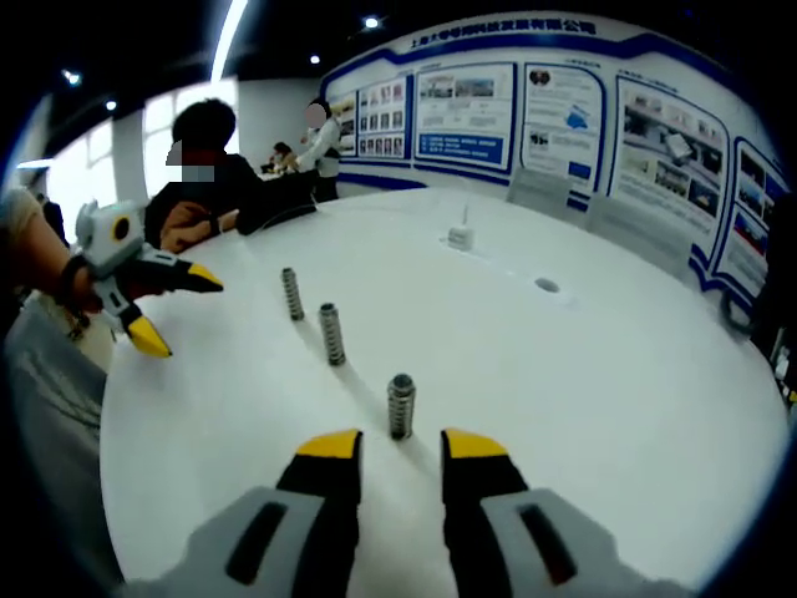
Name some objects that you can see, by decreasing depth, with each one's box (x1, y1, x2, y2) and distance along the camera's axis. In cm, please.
blue white poster: [357, 77, 407, 159], 255.7 cm
blue white poster: [415, 64, 514, 172], 188.1 cm
gray chair: [507, 167, 585, 225], 152.8 cm
small white device: [447, 206, 474, 252], 42.2 cm
metal spring: [281, 268, 305, 320], 24.2 cm
metal spring: [319, 303, 346, 366], 19.0 cm
metal spring: [387, 374, 416, 440], 13.1 cm

